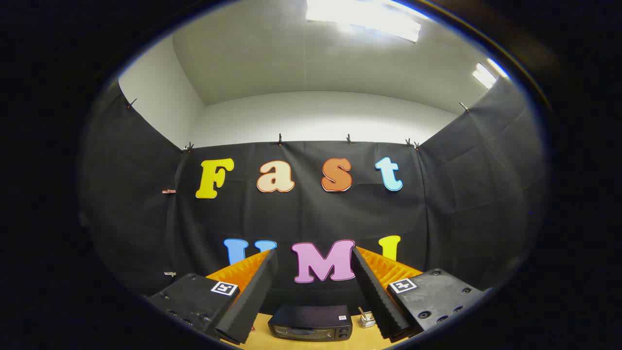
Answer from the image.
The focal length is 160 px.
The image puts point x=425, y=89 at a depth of 1482 mm.
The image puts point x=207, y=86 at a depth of 1308 mm.
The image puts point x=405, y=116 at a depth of 1597 mm.
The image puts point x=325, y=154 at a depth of 954 mm.
